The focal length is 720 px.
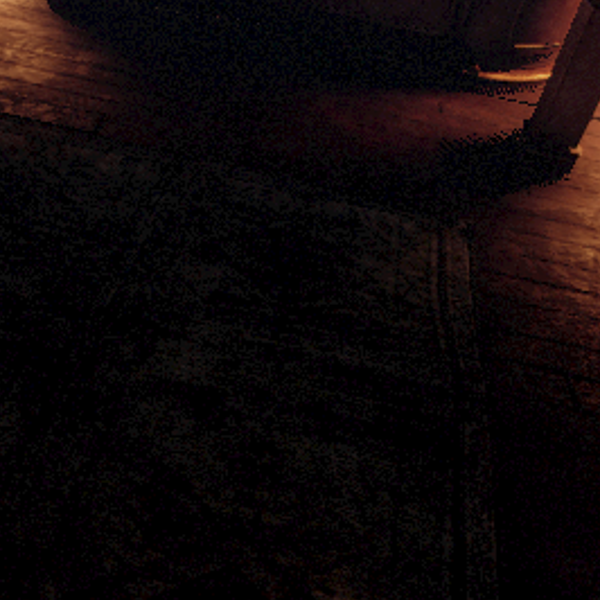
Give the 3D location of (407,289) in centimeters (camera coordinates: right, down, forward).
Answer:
(54, -2, 375)

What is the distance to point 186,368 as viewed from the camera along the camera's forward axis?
3.01 meters

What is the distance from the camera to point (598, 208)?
4.93 m

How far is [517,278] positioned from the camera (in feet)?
13.4

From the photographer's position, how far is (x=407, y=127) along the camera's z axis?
538cm

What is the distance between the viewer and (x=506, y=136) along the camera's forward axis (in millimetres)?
5570

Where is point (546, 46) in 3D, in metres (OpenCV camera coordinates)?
(1.97, -1.98, 6.20)

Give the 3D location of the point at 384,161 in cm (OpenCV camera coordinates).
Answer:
(54, -86, 491)

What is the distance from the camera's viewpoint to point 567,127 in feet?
16.5

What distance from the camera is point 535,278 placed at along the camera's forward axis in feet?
13.5

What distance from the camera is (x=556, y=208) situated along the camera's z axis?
483cm

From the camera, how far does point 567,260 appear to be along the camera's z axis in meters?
4.34
